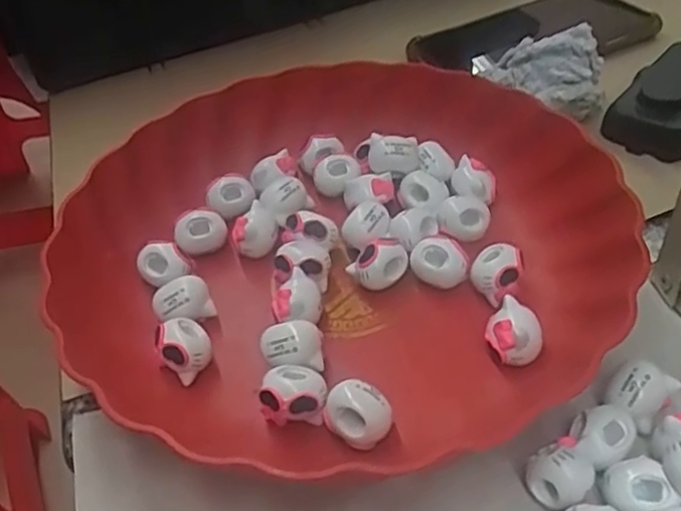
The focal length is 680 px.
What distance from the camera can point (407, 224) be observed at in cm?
31.9

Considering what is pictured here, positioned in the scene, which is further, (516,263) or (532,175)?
(532,175)

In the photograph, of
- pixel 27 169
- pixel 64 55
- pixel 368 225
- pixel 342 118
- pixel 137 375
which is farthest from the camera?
pixel 27 169

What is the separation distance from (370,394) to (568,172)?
150mm

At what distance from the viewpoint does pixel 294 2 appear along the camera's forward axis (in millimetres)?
493

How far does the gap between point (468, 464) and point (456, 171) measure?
0.156 m

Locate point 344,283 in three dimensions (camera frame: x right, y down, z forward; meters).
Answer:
(0.002, 0.013, 0.322)

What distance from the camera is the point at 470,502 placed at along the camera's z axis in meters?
0.246

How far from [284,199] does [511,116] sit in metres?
0.124

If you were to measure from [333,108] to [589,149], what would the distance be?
14.1 cm

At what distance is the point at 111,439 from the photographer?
0.272 m

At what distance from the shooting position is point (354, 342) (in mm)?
297

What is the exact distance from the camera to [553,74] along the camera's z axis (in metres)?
0.377

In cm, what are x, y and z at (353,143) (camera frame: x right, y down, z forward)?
(0.7, -6.2, 37.2)

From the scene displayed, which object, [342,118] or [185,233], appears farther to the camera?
[342,118]

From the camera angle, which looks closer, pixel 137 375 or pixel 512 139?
pixel 137 375

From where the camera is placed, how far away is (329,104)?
1.239 ft

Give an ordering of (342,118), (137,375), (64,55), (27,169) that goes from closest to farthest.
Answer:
(137,375) < (342,118) < (64,55) < (27,169)

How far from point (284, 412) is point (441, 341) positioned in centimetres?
7.9

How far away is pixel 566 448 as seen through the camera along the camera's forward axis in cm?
23.2

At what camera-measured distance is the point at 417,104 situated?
1.233 ft

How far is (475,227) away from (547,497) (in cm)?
13.4

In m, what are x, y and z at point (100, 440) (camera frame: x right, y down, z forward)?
(-0.097, 0.074, 0.271)
